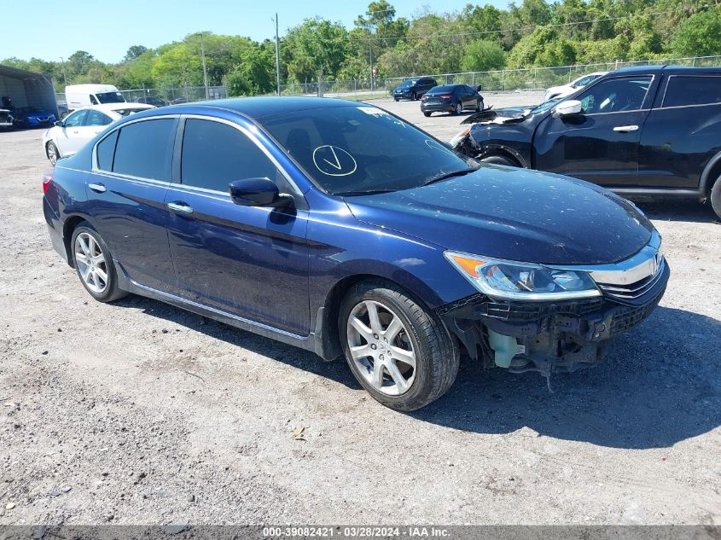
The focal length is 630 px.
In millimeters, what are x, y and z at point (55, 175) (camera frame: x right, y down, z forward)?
(-2784, -863, 5742)

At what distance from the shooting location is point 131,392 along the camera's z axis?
4.04m

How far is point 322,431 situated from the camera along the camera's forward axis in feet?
11.5

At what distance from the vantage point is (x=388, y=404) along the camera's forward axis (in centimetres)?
361

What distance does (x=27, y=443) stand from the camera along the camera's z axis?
11.6 ft

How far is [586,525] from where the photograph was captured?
2.65m

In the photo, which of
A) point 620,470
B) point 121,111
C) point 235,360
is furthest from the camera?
point 121,111

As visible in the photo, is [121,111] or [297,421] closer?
[297,421]

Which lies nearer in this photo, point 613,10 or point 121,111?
point 121,111

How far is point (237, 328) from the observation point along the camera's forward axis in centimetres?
466

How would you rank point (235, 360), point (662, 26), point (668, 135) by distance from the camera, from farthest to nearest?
point (662, 26) > point (668, 135) > point (235, 360)

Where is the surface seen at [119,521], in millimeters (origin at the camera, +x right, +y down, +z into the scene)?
(-1087, 1137, 2846)

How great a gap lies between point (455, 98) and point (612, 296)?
26527 mm

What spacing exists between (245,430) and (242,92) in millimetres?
80778

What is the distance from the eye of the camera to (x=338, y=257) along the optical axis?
11.6 ft

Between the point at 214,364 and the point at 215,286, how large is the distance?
554 millimetres

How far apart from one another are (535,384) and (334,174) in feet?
5.84

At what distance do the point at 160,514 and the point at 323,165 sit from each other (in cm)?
218

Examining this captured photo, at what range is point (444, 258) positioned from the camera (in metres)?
3.20

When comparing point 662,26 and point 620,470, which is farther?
point 662,26

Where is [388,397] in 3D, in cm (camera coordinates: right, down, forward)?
(16, 72, 359)

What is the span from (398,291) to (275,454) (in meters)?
1.07

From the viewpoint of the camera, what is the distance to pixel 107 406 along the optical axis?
12.7ft
